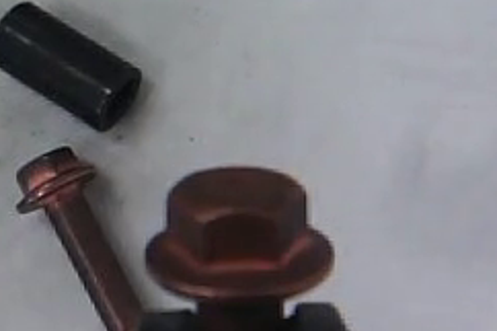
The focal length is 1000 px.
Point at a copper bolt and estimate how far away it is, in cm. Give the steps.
Pixel: (52, 181)
Edges: (35, 160), (140, 304)
Apparent span = sqrt((140 - 35)**2 + (304 - 160)**2) = 178 px
Real span ~ 4.2 cm
Depth = focal length * real span / apparent span = 1000 * 4.2 / 178 = 23.6 cm
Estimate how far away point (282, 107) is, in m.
0.239
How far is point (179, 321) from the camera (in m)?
0.112
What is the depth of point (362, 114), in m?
0.235
